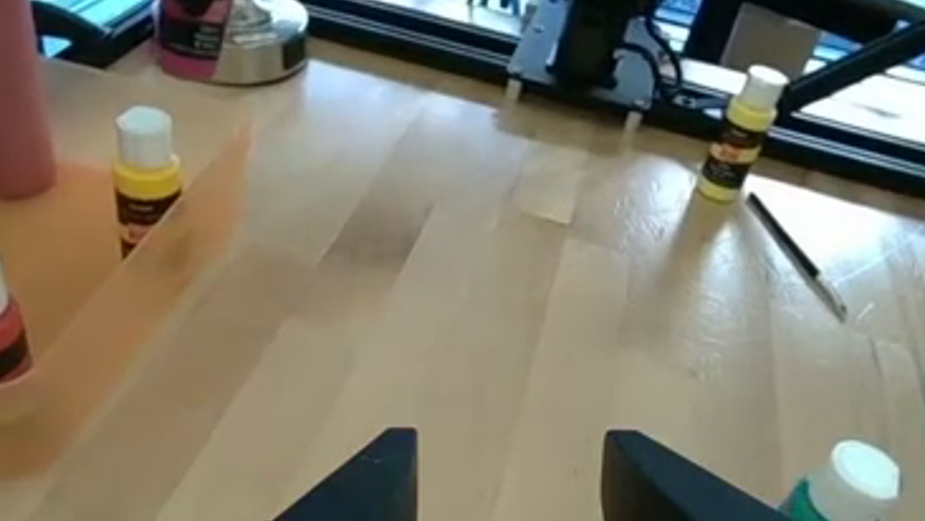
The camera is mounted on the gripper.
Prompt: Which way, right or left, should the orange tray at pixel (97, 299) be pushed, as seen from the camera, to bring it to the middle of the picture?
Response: right

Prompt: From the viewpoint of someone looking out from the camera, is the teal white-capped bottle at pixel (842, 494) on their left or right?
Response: right

